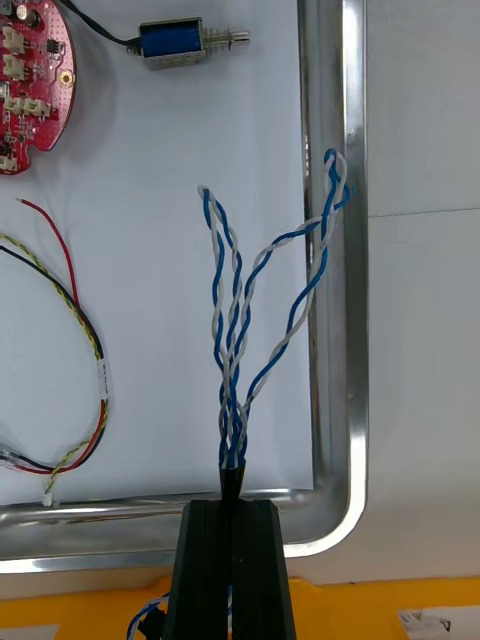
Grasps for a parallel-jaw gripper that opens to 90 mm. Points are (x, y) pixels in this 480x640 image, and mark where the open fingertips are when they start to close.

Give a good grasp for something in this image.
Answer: [[172, 1], [172, 91]]

